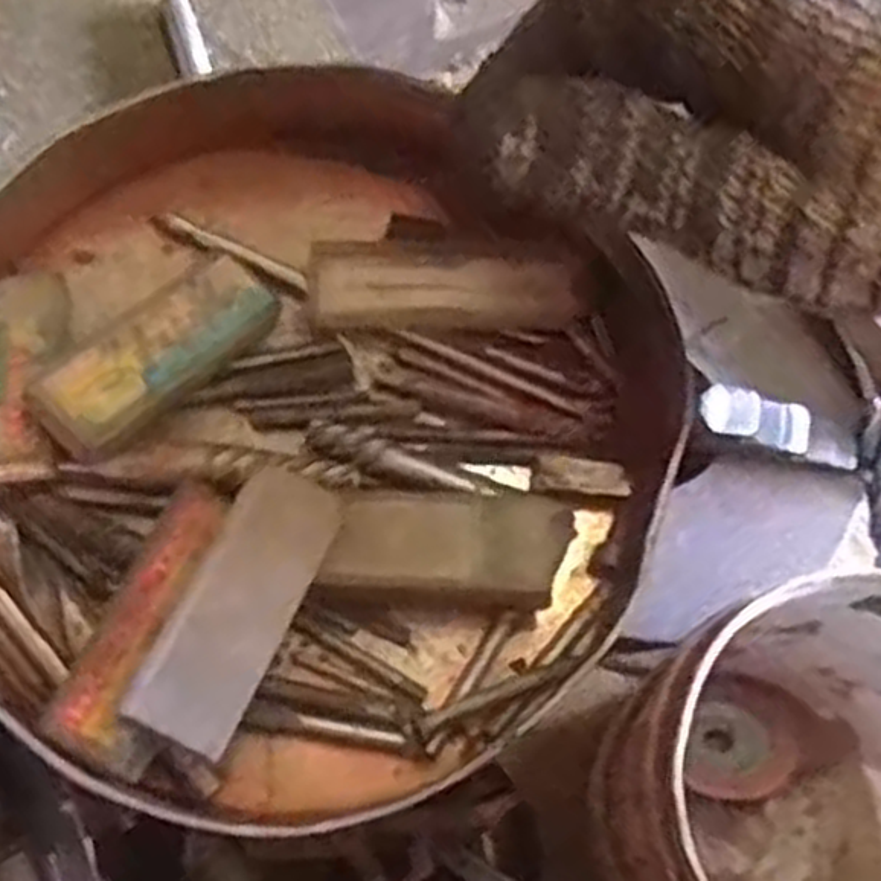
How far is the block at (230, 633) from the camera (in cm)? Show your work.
Endpoints: (307, 478), (165, 740)
Physical size ≈ 7.4 cm
Apparent size = √((307 - 165)² + (740 - 478)²) = 298 px
Focal length ≈ 1150 px
Depth = focal length × physical size / apparent size = 1150 × 7.4 / 298 = 28.6 cm
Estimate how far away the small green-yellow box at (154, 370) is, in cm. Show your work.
Endpoints: (50, 435), (260, 280)
Physical size ≈ 7.3 cm
Apparent size = √((260 - 50)² + (435 - 280)²) = 261 px
Depth = focal length × physical size / apparent size = 1150 × 7.3 / 261 = 32.2 cm
